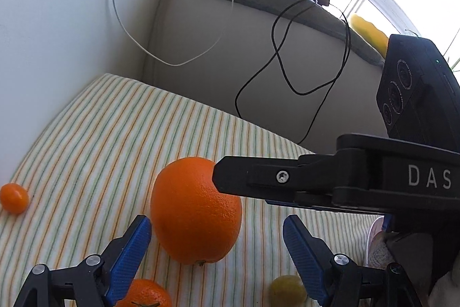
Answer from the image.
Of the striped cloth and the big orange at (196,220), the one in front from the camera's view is the big orange.
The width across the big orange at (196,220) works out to 0.06 metres.
